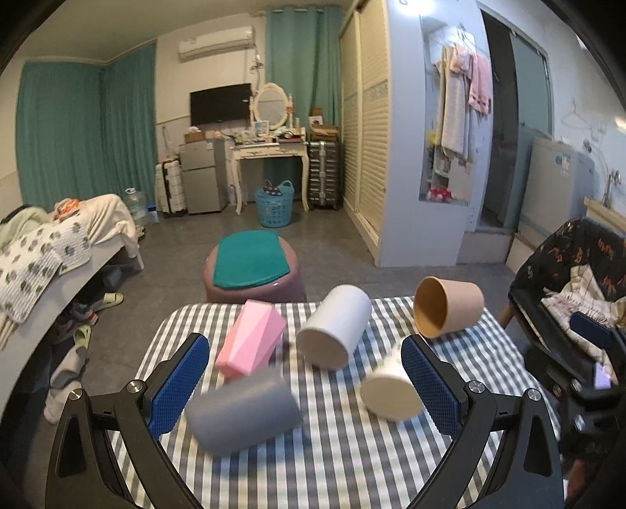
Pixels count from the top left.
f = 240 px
Query: Work out which of the grey cup at (243, 410) and the surface at (392, 241) is closer to the camera.
(A) the surface at (392, 241) (B) the grey cup at (243, 410)
Result: B
Query: So which is further, the tan cup at (449, 307) or the checked tablecloth at (352, 450)?
(A) the checked tablecloth (B) the tan cup
Result: B
Query: Compare the surface at (274, 194) with the green mat at (252, 266): which one is closer to the camera?
(A) the green mat at (252, 266) (B) the surface at (274, 194)
Result: A
Query: What distance is the pink faceted cup at (252, 338) from the camera at?
(A) 166 millimetres (B) 266 millimetres (C) 65 millimetres (D) 104 millimetres
Result: B
Query: how far away is the plain white cup at (333, 325) from the camera in this shot
(A) 261 millimetres (B) 61 millimetres (C) 99 millimetres (D) 161 millimetres
Result: A
